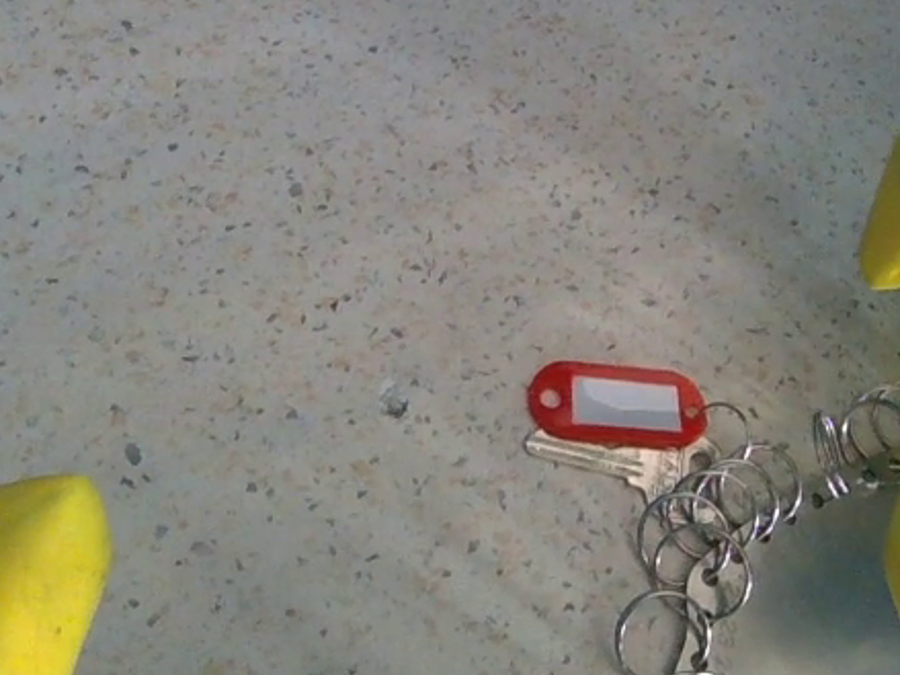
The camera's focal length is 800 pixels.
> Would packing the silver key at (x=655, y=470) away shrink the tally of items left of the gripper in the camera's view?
No
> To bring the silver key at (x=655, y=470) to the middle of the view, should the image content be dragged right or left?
Left
